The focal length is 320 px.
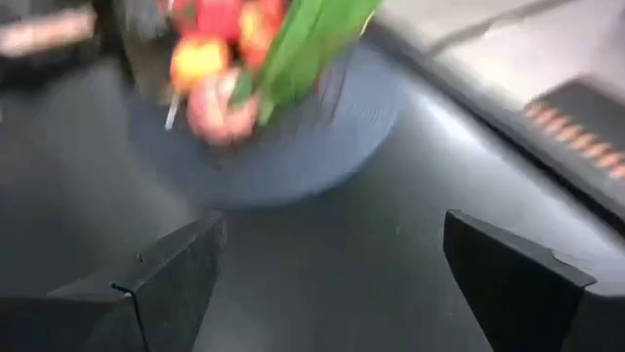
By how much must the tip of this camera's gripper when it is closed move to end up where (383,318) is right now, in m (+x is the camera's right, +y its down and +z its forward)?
(0.048, 0.099, 0.147)

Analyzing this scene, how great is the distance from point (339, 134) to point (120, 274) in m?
0.332

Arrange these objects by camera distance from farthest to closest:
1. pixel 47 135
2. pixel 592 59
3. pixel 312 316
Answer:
1. pixel 592 59
2. pixel 47 135
3. pixel 312 316

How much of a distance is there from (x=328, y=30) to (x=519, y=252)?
0.266 m

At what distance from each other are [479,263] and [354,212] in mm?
232

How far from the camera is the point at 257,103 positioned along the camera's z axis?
36.1 centimetres

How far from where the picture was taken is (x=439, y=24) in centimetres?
210.0

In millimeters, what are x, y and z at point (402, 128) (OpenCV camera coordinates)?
(112, -54, 385)

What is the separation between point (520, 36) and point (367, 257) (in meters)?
2.327

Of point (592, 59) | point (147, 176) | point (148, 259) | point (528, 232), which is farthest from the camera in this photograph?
point (592, 59)

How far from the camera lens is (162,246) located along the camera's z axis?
77mm

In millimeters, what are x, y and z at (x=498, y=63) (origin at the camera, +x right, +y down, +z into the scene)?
(1098, -639, 1833)

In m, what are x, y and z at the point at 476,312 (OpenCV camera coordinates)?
(0.047, 0.039, 0.089)

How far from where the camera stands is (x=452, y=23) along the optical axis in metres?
2.101

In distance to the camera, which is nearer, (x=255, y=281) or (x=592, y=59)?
(x=255, y=281)

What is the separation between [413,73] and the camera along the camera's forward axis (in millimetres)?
448

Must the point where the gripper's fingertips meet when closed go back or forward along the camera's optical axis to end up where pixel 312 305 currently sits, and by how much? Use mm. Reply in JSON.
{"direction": "forward", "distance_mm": 155}

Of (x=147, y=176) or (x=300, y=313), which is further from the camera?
(x=147, y=176)

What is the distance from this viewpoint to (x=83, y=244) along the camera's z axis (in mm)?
307

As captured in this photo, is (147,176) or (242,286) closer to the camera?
(242,286)

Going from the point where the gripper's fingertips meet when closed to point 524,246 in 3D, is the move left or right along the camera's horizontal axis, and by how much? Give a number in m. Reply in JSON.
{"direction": "right", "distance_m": 0.042}

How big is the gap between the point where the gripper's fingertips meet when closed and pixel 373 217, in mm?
212

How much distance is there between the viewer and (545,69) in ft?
5.852

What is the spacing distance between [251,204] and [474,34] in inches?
88.04

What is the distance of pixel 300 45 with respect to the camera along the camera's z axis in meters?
0.308

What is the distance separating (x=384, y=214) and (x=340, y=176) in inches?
2.48

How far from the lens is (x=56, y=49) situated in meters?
0.500
